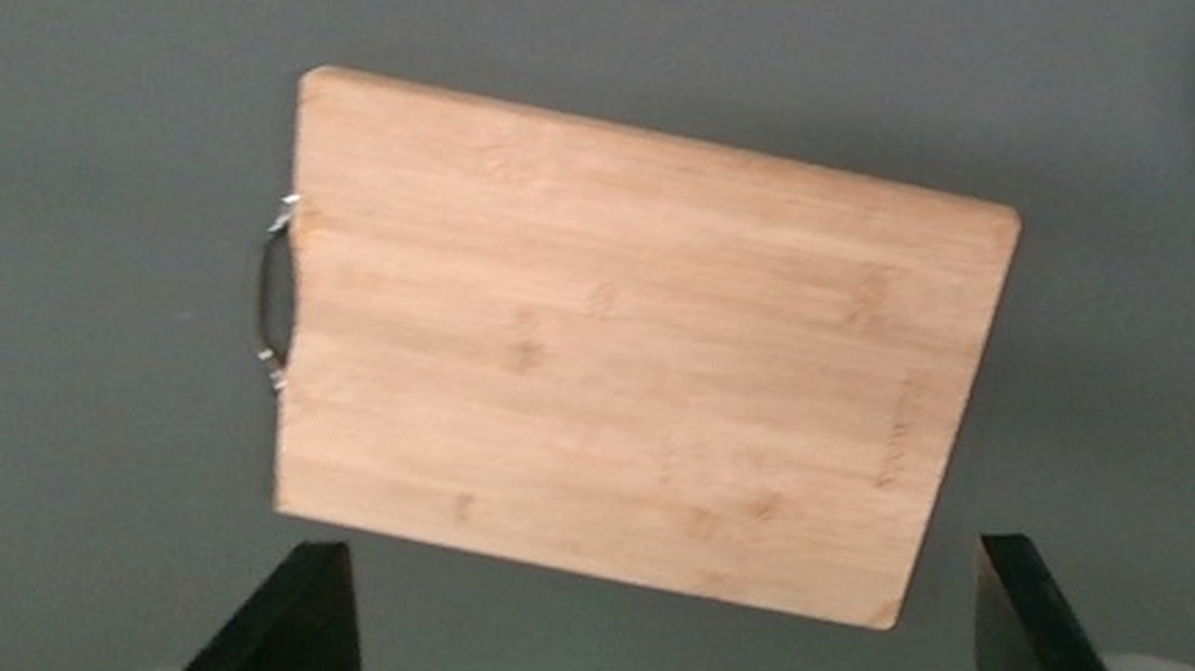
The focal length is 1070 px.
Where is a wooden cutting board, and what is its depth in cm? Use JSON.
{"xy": [602, 350], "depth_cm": 51.5}
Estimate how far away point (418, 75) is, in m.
0.488
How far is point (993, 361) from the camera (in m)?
0.523
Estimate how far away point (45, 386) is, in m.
0.549
